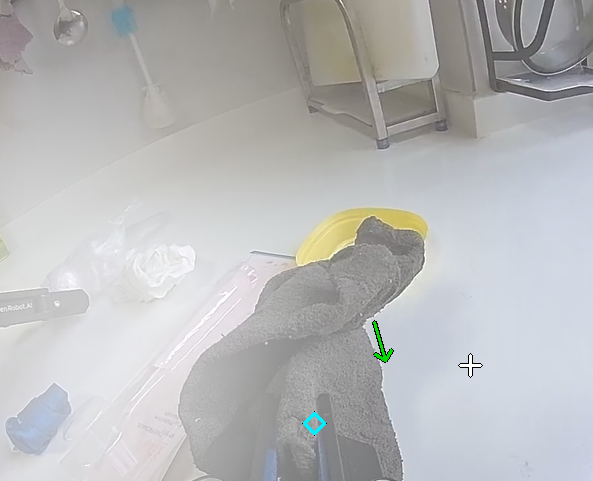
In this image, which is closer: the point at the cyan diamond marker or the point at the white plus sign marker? The point at the cyan diamond marker
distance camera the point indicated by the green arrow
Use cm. 18.6 cm
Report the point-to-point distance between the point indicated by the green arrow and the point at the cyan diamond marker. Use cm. 9.4 cm
